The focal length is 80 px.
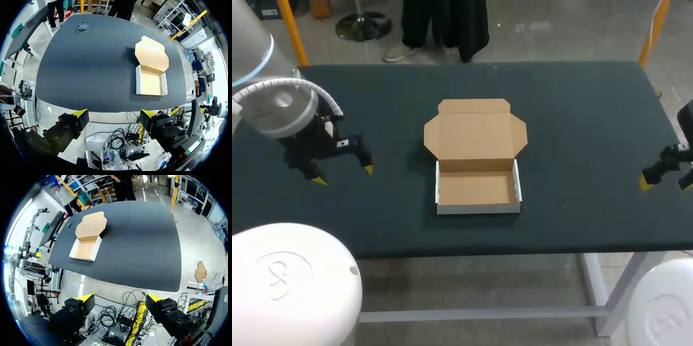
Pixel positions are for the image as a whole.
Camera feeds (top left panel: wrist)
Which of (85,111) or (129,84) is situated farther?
(129,84)

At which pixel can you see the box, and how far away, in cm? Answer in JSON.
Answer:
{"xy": [151, 81], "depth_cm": 38.8}

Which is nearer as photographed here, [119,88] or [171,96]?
[119,88]

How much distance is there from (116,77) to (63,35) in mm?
432

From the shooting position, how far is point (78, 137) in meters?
0.838

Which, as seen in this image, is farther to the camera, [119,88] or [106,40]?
[106,40]

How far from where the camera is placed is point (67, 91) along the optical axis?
0.933 ft

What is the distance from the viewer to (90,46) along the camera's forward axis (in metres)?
0.348

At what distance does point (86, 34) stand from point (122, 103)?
1.415 ft

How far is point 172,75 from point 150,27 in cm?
239.5

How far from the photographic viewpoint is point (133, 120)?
106.6 centimetres

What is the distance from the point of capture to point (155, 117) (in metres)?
0.072

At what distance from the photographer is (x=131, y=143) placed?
834mm

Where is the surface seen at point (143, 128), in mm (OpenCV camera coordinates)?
(487, 763, 1060)

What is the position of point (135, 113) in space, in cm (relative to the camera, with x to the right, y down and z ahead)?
(32.7, 47.5, 109.6)

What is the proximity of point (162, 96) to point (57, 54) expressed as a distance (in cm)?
65.6

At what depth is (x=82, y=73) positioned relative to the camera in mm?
314

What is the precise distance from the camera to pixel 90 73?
323 mm
